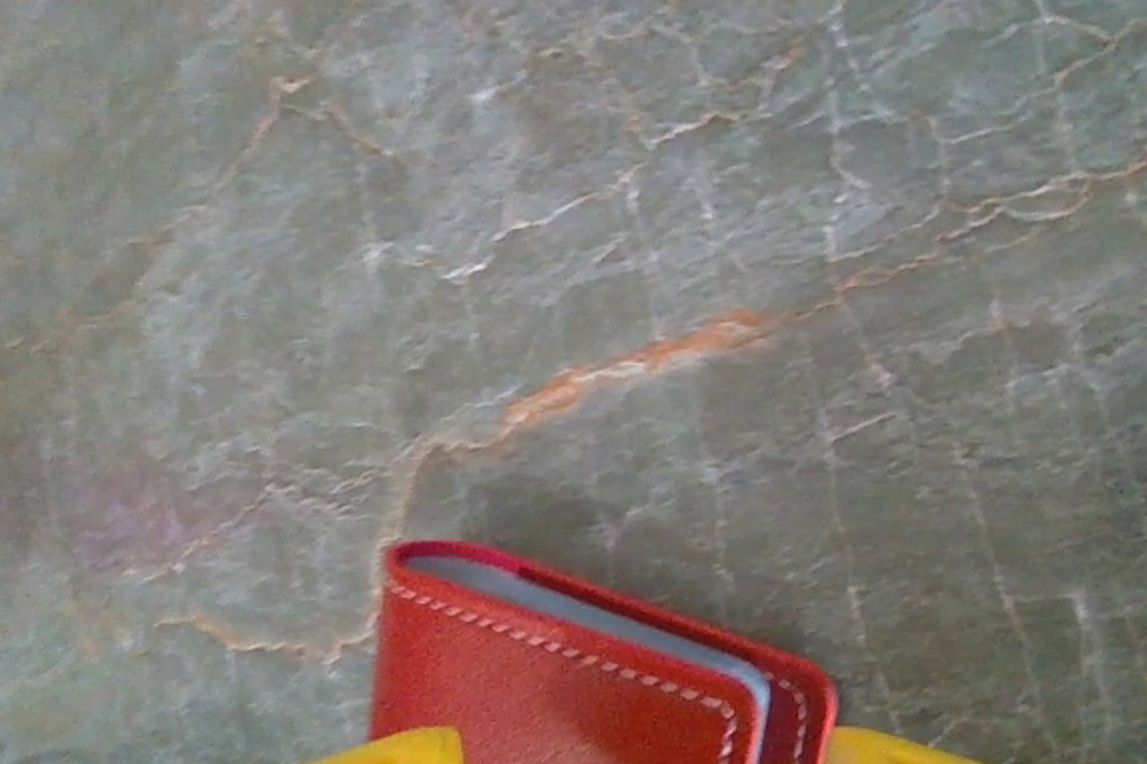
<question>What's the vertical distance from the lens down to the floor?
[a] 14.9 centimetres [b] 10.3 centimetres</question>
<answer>b</answer>
